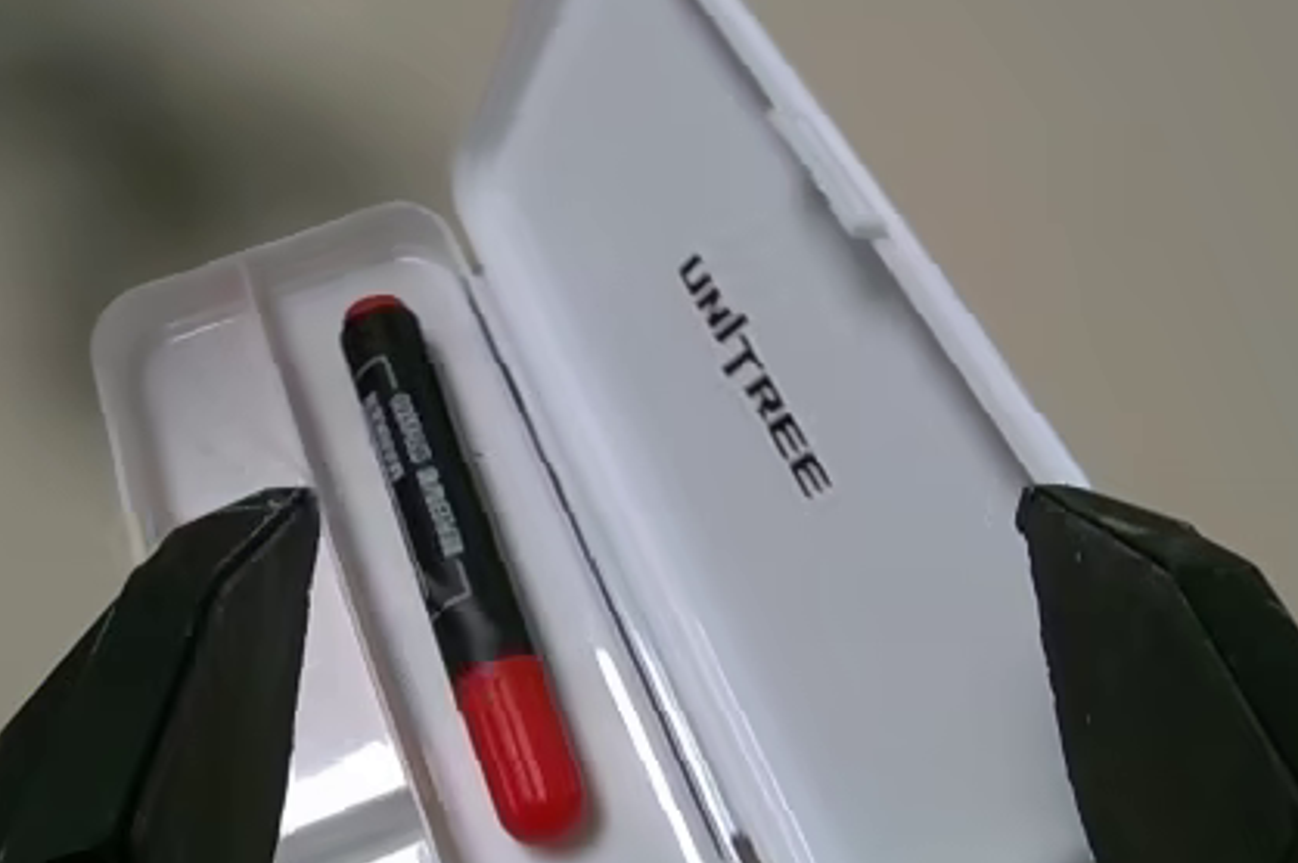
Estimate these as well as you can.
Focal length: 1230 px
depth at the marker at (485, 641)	23 centimetres.
